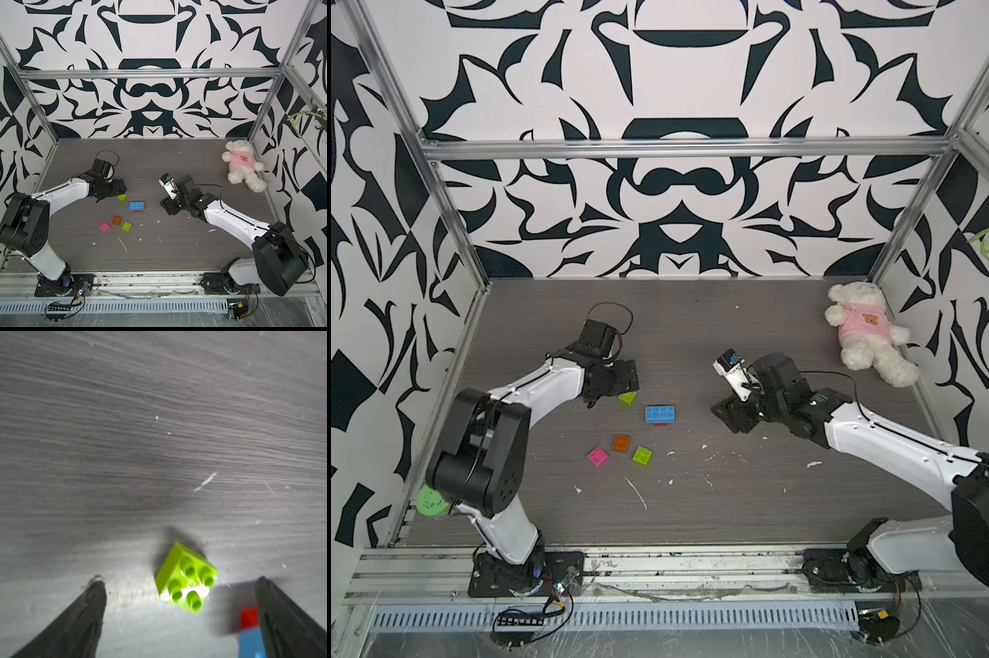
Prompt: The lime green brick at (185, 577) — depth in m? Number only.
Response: 0.119

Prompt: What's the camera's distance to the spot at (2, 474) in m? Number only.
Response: 0.110

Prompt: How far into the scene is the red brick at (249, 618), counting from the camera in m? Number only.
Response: 0.153

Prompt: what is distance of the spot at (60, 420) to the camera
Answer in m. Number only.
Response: 0.113

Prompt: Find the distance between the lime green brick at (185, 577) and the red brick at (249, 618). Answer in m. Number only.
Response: 0.084

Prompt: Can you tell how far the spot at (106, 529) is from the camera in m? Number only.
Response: 0.126

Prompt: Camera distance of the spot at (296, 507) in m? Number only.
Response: 0.163

